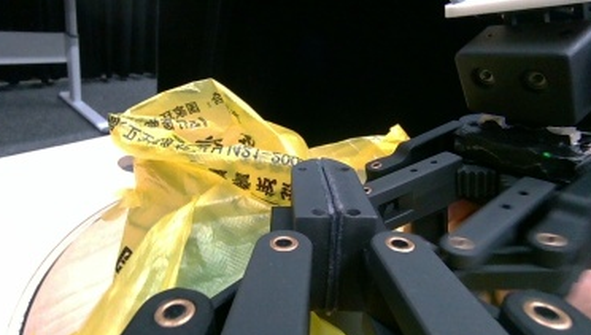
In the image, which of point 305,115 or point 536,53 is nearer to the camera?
point 536,53

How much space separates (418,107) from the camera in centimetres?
121.5

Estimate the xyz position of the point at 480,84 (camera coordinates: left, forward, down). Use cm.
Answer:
(-7.9, 14.8, -3.5)

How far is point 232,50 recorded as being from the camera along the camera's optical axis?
1.57 m

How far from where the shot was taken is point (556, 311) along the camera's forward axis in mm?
54

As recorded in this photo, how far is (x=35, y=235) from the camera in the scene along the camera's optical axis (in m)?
0.32

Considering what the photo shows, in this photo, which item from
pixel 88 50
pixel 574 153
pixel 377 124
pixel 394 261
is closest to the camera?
pixel 394 261

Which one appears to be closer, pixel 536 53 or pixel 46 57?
pixel 536 53

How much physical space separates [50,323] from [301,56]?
1315 millimetres

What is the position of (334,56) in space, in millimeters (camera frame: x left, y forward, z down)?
(-150, 1337, -432)

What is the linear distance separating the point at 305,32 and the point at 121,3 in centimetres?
147.3

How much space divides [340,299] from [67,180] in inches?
16.88

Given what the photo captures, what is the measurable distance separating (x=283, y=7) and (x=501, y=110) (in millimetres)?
1418

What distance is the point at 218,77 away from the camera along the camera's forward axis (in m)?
1.58

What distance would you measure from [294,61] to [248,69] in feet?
0.85

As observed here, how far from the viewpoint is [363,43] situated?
1260 millimetres

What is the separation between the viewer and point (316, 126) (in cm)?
146.6

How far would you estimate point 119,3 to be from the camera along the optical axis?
2141mm

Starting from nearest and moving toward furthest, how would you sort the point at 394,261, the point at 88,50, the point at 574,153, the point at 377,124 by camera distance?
the point at 394,261 → the point at 574,153 → the point at 377,124 → the point at 88,50

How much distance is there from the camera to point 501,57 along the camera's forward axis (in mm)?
133

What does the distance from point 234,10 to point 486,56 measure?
1536 millimetres

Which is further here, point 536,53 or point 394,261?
point 536,53

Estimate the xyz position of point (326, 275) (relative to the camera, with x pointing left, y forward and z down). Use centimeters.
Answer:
(-0.7, 7.9, 2.5)
